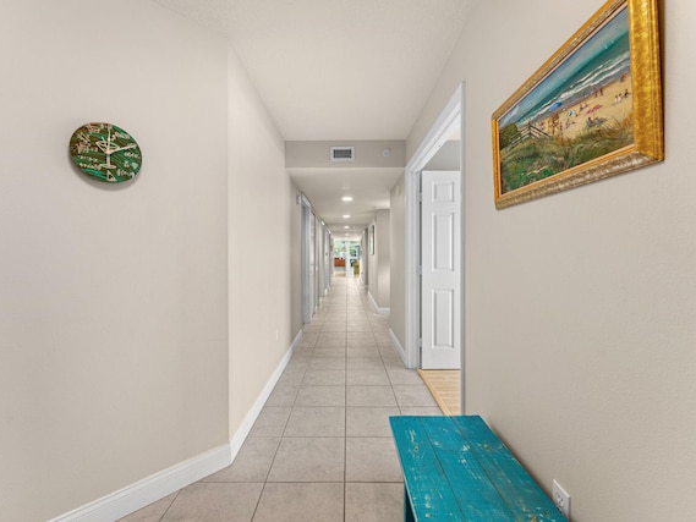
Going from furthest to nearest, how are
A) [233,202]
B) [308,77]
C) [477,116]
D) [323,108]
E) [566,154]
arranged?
[323,108] → [308,77] → [233,202] → [477,116] → [566,154]

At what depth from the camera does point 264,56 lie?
7.26ft

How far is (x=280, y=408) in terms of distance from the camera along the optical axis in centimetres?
278

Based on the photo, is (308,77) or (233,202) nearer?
(233,202)

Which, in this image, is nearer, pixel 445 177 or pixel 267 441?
pixel 267 441

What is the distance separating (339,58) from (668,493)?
2557mm

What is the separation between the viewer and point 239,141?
87.4 inches

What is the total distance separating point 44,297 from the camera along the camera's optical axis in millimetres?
1389

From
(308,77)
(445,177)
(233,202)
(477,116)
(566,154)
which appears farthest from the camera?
(445,177)

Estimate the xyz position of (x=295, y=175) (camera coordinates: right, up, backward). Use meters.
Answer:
(-0.68, 1.10, -4.18)

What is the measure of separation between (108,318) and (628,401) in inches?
79.4

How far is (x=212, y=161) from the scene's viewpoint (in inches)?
76.0

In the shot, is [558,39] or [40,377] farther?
[40,377]

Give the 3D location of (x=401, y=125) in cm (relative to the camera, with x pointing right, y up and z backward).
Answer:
(56, 143, -344)

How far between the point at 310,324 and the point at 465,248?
4.68m

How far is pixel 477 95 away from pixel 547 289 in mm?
1121

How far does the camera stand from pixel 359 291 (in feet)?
38.4

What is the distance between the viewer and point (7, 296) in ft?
4.23

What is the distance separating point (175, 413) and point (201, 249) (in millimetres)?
919

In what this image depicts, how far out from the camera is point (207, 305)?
191 cm

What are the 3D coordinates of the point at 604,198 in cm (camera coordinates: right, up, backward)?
(70, 17, -89)

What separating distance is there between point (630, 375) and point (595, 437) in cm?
25

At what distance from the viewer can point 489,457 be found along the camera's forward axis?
133 cm
